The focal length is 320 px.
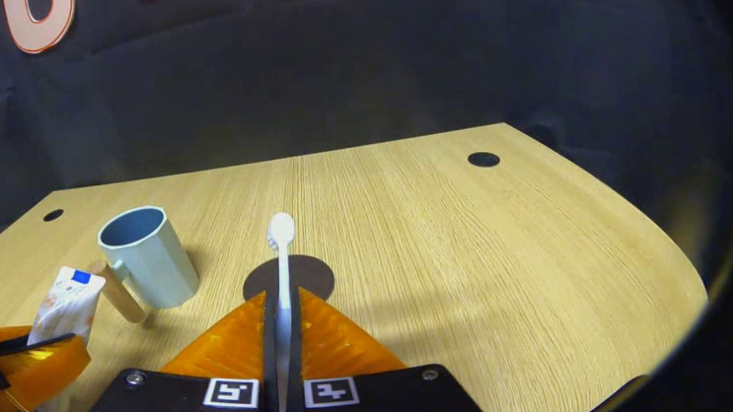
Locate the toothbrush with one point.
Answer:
[282,257]

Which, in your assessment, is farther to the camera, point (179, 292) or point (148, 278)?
point (179, 292)

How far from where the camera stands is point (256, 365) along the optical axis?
0.09 meters

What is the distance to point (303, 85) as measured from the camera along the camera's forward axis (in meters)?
0.46

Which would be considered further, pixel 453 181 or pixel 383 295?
pixel 453 181

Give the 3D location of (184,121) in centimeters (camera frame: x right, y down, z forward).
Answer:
(-31.5, -16.4, 47.0)

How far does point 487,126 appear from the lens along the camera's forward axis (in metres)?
0.53

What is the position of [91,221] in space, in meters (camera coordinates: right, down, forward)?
(-0.438, 0.050, 0.374)

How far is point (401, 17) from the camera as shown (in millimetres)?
397

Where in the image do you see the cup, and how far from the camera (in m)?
[148,255], 0.201 m

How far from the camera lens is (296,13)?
376 millimetres

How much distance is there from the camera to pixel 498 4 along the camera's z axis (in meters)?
0.39

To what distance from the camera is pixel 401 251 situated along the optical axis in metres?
0.30

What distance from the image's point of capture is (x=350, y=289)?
26.3 cm

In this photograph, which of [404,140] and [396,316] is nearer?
[396,316]

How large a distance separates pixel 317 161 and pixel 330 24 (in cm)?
24.7

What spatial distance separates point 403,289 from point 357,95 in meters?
0.36

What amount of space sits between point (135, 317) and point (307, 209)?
0.780 ft

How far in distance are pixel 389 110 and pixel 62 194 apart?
74.5 centimetres
